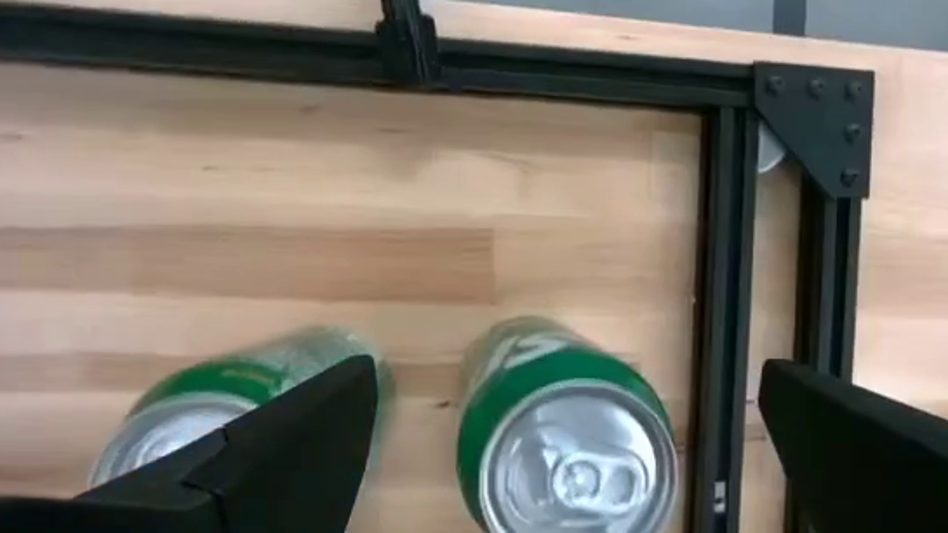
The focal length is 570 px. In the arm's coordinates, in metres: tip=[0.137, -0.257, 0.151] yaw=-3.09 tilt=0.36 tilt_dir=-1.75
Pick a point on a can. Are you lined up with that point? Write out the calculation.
Can: pixel (566, 450)
Spot straight below the gripper: (543, 336)
Error right in the image ~ 0.002 m
Error up in the image ~ -0.025 m
Image right, in the arm's axes = (cos(yaw), sin(yaw)) = (cos(-3.09), sin(-3.09)) = (-0.999, -0.052)
Image up, in the arm's axes = (-sin(yaw), cos(yaw)) = (0.052, -0.999)
Move = error right * image right + error up * image up = 0.002 * (-0.999, -0.052) + (-0.025) * (0.052, -0.999) = (-0.003, 0.025) m
New position = tip + move = (0.137, -0.257) + (-0.003, 0.025) = (0.134, -0.232) m
Length of the move = sqrt((-0.003)**2 + 0.025**2) = 0.025 m
Lined up (within 0.02 m)? 0.025 >= 0.02, so no
